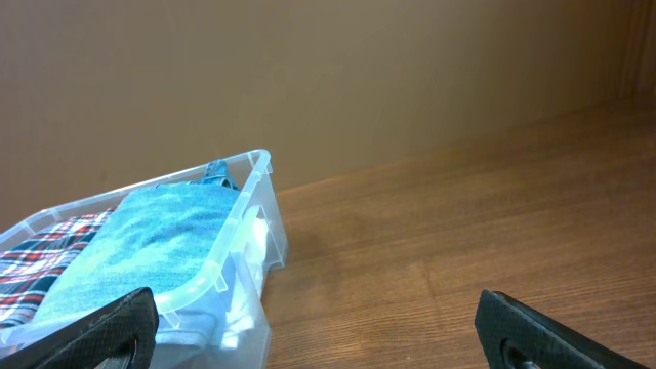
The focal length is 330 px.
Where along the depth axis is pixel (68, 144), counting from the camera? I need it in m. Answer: 0.595
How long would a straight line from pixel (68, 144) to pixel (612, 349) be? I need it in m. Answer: 0.784
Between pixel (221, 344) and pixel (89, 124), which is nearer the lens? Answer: pixel (221, 344)
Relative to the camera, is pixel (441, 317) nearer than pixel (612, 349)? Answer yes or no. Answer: no
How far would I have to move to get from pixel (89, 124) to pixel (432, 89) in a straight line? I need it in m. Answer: 0.600
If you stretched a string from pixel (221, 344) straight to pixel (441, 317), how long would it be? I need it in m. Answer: 0.190
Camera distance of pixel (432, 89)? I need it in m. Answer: 0.567
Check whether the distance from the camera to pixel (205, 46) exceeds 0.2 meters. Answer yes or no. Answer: yes
